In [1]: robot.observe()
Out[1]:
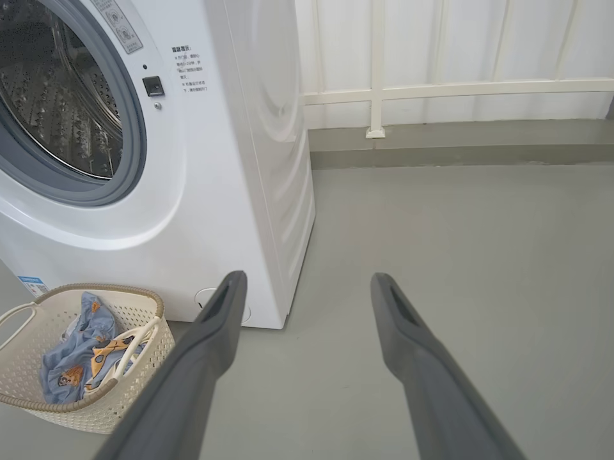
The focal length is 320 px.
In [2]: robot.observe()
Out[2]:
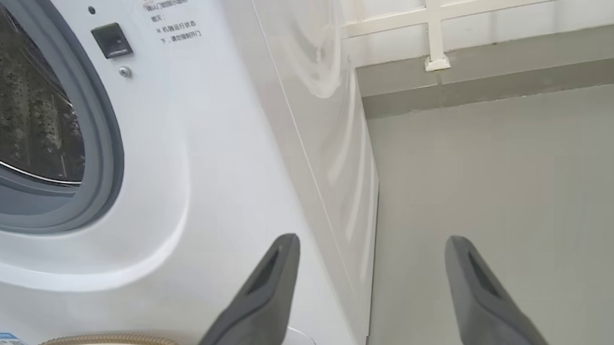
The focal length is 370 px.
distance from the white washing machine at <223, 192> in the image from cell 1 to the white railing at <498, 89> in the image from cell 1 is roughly 1.026 m
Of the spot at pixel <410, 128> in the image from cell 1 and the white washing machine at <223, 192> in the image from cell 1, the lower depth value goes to the white washing machine at <223, 192> in the image from cell 1.
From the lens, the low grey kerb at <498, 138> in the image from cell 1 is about 1.061 m away.
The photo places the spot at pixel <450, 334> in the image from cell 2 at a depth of 0.475 m.
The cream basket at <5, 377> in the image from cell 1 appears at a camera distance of 0.484 m.
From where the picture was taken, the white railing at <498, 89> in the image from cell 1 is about 1.018 m away.
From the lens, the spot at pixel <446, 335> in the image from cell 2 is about 0.475 m away.
